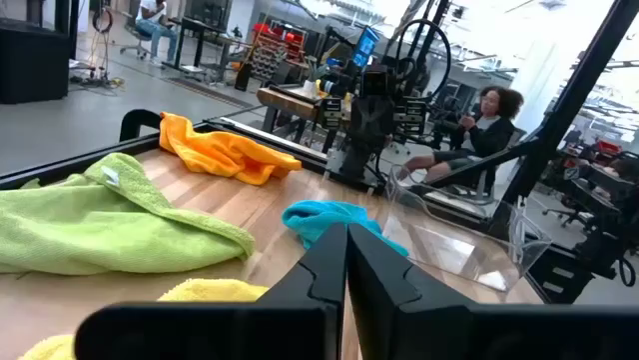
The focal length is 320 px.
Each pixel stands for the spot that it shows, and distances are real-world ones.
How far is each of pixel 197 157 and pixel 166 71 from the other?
5126 millimetres

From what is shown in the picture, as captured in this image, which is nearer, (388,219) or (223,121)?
(388,219)

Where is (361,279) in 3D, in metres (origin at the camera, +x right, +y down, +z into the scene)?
(0.010, 0.024, 0.081)

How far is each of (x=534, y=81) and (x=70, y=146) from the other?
5.221 m

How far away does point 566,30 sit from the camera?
13.515ft

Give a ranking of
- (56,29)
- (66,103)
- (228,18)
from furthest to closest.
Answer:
(228,18)
(56,29)
(66,103)

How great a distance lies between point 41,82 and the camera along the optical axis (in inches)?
106.05

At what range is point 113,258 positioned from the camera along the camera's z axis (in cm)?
28.6

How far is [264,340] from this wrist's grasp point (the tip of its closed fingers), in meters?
0.076

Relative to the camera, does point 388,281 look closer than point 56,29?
Yes

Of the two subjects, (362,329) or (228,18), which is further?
(228,18)

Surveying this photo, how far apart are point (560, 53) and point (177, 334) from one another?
18.058 ft

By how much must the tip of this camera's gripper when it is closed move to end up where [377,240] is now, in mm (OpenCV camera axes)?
(5, -3, -21)

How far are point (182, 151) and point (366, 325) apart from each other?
54.7cm

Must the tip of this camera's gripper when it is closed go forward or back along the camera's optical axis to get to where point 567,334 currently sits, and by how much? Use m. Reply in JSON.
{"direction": "back", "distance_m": 0.074}

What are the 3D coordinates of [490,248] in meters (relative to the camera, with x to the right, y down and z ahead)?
(0.270, 0.105, 0.513)

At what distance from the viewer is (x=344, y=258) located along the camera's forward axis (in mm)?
79

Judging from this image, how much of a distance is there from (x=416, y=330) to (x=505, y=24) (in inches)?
208.83

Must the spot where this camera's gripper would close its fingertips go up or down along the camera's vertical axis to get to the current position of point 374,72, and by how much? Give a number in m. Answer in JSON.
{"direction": "up", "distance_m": 0.213}

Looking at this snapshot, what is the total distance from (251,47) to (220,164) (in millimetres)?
4665

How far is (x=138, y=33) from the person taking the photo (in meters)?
4.764

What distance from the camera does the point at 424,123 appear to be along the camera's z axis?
0.579m

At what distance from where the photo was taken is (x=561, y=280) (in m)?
0.735

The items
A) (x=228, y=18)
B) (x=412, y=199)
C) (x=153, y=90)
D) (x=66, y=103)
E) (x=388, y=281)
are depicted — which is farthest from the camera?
(x=228, y=18)

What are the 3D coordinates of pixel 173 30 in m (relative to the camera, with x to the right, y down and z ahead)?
(-2.217, -2.267, 4.791)

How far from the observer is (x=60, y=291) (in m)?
0.267

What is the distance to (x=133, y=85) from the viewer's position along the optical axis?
4035 millimetres
